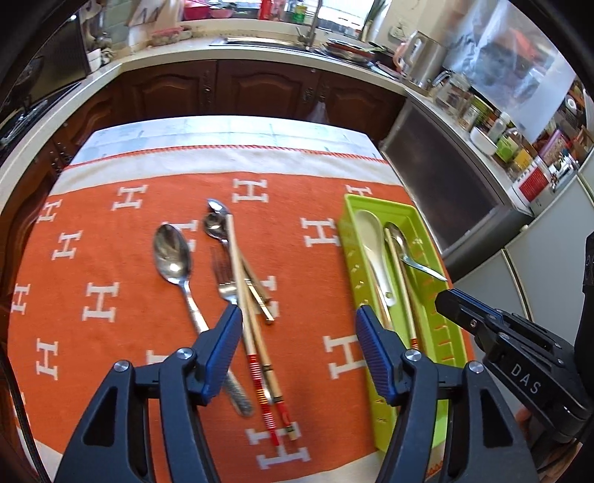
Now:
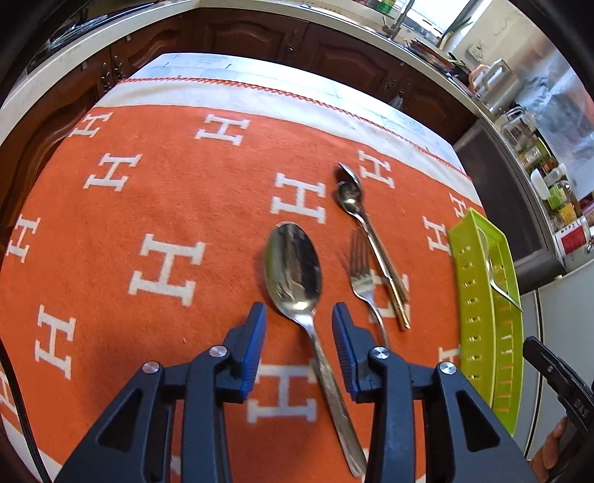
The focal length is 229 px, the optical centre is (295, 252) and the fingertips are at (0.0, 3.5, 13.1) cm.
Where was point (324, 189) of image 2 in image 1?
[196, 224]
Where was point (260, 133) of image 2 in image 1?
[153, 193]
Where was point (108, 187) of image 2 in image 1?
[66, 257]
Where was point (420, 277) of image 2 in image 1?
[292, 275]
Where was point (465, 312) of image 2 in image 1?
[356, 297]
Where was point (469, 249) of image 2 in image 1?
[352, 235]
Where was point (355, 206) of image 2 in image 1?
[219, 231]
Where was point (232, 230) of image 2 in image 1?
[133, 270]
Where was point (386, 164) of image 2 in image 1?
[262, 181]
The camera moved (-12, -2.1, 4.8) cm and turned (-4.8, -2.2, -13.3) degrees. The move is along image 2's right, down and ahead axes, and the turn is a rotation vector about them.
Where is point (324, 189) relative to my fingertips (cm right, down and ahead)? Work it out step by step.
Match in image 1: (196, 224)
Lens distortion: too large to triangulate
Estimated depth ≈ 20.2 cm
Right of the camera = (x - centre x) × depth / focal length = (324 - 295) × 20.2 / 229 = 2.6 cm
Down from the camera = (y - centre y) × depth / focal length = (189 - 252) × 20.2 / 229 = -5.6 cm
Offset = (right, down, depth) - fingertips = (2.6, -5.6, 20.2) - (0.0, 3.5, 13.1) = (2.6, -9.1, 7.1) cm
Between the fingers? no
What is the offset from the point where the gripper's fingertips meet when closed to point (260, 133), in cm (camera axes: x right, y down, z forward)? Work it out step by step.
Match in image 1: (153, 193)
Lens distortion: too large to triangulate
Estimated depth ≈ 20.8 cm
Right of the camera ≈ -3.6 cm
Down from the camera ≈ -12.0 cm
Offset = (right, down, depth) - fingertips = (-3.6, -12.0, 20.8) - (0.0, 3.5, 13.1) = (-3.6, -15.5, 7.7) cm
Between the fingers? no
